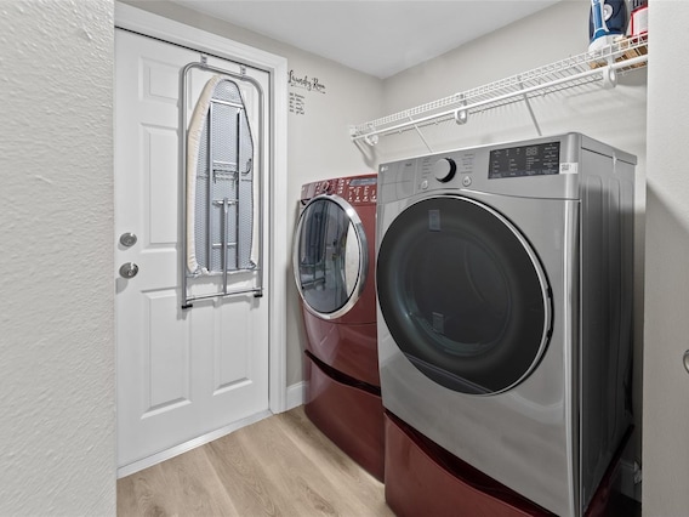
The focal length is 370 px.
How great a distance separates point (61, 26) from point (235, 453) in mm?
2016

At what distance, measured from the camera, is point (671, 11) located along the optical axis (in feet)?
2.87

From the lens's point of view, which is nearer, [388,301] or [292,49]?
[388,301]

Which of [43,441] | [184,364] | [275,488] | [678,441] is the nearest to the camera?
[43,441]

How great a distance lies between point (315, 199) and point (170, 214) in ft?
2.44

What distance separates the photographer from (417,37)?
6.98 feet

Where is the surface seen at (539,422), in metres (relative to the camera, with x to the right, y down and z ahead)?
(0.53, 0.45, 1.00)

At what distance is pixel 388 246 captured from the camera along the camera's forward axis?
1.38 m

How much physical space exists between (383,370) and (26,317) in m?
1.34

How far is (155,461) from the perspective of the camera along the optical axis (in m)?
1.86

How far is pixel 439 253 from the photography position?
120 centimetres

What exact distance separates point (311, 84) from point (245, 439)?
2.14m

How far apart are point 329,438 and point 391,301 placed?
1054 millimetres

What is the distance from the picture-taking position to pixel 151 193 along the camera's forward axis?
6.10 ft

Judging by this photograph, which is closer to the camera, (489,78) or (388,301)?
(388,301)

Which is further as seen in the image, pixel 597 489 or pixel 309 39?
pixel 309 39

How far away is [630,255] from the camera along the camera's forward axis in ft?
4.26

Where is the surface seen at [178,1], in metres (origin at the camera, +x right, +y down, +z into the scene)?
(-0.82, -1.27, 1.87)

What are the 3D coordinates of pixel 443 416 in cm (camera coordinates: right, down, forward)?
(34, 55, 127)

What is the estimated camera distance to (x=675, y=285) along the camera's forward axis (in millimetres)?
884

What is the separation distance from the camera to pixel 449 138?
7.51 ft

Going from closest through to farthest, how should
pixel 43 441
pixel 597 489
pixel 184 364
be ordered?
pixel 43 441 < pixel 597 489 < pixel 184 364

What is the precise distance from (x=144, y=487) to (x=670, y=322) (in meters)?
2.06
